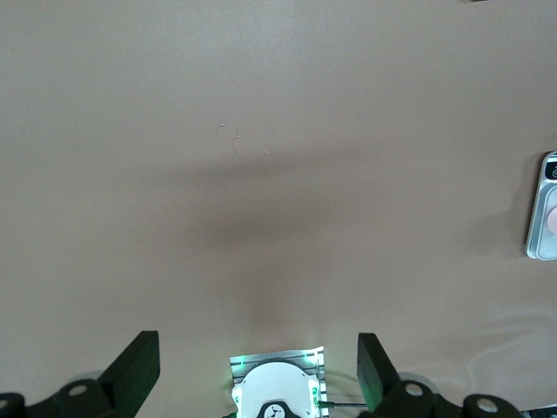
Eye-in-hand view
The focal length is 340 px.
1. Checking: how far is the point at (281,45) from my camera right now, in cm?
48.5 cm.
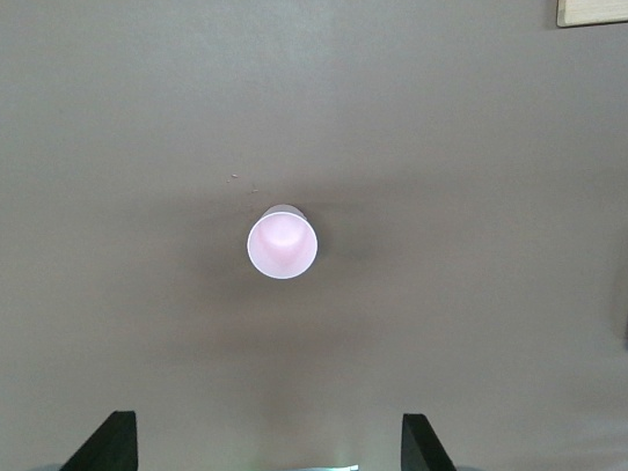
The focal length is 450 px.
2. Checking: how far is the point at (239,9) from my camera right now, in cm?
48.8 cm.
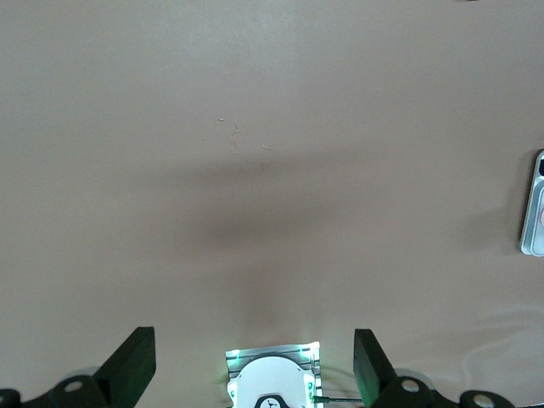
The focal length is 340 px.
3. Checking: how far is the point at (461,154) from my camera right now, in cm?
56.9 cm.
